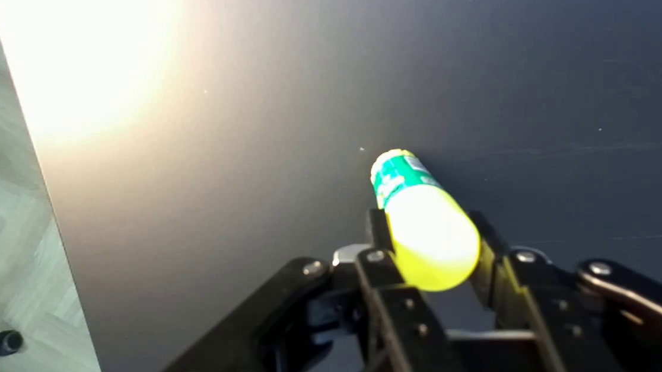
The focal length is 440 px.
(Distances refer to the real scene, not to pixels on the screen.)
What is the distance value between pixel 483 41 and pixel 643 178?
0.417 ft

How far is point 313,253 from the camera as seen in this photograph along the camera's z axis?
0.287 m

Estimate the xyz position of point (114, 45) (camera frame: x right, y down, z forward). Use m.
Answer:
(-0.130, -0.085, 0.268)

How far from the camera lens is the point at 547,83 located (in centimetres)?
24.6

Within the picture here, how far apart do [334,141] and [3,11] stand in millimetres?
215

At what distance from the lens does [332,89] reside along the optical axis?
0.848ft

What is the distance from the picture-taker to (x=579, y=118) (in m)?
0.248

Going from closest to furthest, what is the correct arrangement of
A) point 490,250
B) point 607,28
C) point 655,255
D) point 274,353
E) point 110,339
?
point 274,353 → point 490,250 → point 607,28 → point 655,255 → point 110,339

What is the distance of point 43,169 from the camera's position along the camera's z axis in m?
0.297

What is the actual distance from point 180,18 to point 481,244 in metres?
0.215

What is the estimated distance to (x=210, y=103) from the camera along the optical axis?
269 millimetres

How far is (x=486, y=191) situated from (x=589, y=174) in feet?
0.200

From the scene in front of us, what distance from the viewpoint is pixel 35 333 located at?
129.3 cm

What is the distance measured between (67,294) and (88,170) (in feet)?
3.777

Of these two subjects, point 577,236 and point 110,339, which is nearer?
point 577,236

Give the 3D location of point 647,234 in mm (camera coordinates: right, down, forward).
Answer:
(196, 30, 261)

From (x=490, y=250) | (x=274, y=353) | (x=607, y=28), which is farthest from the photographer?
(x=607, y=28)

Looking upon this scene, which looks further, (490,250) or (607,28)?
(607,28)

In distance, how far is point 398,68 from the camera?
252mm

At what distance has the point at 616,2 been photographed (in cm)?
23.3

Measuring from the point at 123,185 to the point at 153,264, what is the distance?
5.7 cm

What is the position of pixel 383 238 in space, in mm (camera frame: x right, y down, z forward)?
(17, 17, 141)

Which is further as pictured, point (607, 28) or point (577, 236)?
point (577, 236)
